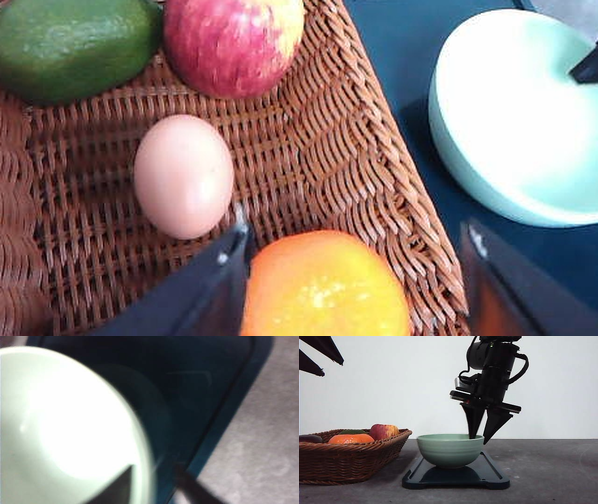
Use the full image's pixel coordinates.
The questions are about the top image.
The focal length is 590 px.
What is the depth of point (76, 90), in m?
0.281
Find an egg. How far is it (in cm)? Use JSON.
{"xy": [184, 177], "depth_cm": 26.2}
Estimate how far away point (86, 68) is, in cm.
27.6
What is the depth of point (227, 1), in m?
0.280
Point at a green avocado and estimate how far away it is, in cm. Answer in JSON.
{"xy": [67, 38], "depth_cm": 26.6}
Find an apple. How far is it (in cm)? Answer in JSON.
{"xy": [234, 21], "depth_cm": 27.9}
